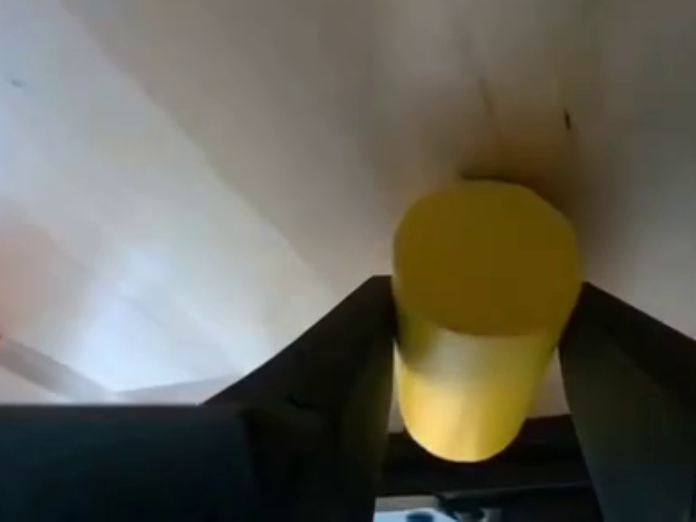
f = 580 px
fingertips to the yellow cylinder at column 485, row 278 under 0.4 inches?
no
